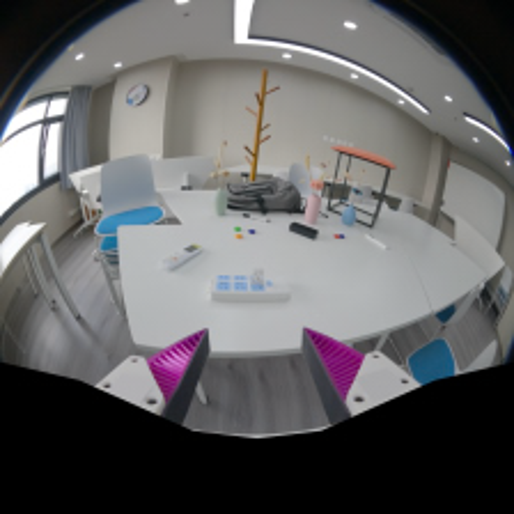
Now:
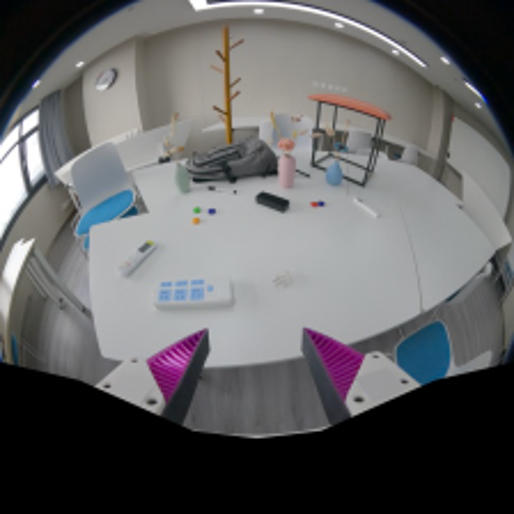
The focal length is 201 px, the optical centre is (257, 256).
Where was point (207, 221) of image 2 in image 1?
[249, 238]
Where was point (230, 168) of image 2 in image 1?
[264, 201]
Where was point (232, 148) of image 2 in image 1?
[265, 183]
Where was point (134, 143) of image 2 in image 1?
[160, 166]
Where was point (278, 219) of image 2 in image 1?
[310, 244]
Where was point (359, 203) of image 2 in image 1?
[370, 238]
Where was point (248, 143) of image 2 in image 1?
[279, 182]
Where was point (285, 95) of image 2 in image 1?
[298, 147]
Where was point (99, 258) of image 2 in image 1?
[134, 252]
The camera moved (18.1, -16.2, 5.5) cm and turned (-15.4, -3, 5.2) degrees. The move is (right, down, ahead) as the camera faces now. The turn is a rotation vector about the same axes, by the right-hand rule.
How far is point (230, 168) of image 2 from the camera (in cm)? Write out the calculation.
Match in image 1: (264, 201)
Lens distortion: too large to triangulate
Depth by eye ≈ 90.3 cm
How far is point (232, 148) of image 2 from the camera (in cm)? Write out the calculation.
Match in image 1: (265, 183)
Lens distortion: too large to triangulate
Depth by eye ≈ 92.1 cm
